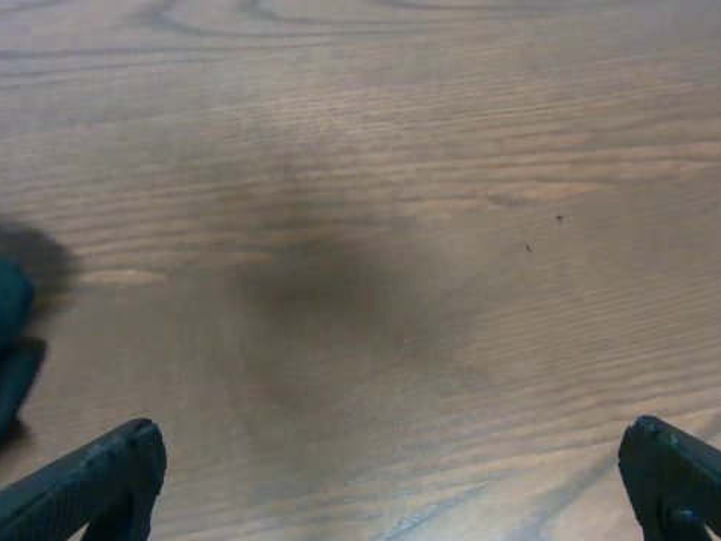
[INFO] 3D dist the point at (x=373, y=188) to the point at (x=30, y=325): 24.8 centimetres
[INFO] estimated depth of the point at (x=622, y=132): 39.8 centimetres
[INFO] farthest of the point at (x=250, y=254) and the point at (x=349, y=441): The point at (x=250, y=254)
